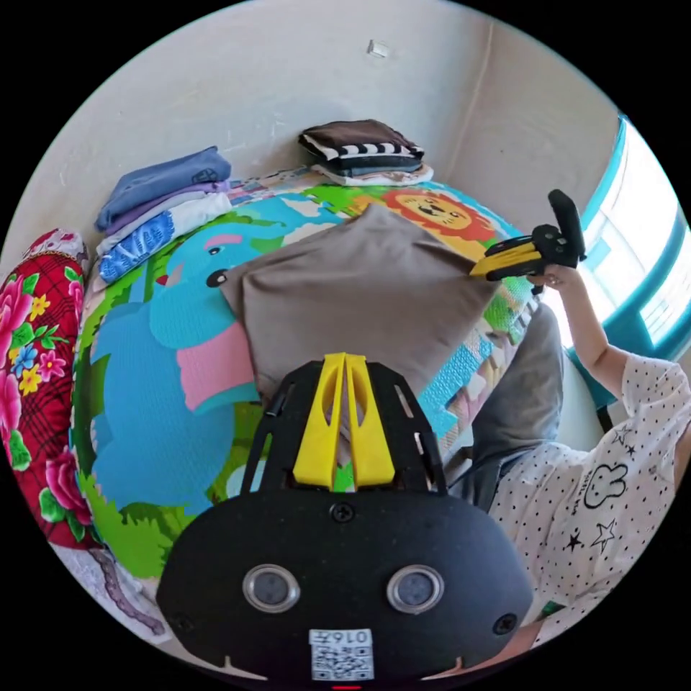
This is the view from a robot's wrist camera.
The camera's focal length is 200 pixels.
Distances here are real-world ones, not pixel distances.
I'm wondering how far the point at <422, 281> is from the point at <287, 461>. 347 millimeters.
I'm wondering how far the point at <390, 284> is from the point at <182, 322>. 353 millimeters.
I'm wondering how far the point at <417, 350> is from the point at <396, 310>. 69 millimeters.
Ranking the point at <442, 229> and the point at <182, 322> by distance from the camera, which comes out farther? The point at <442, 229>.
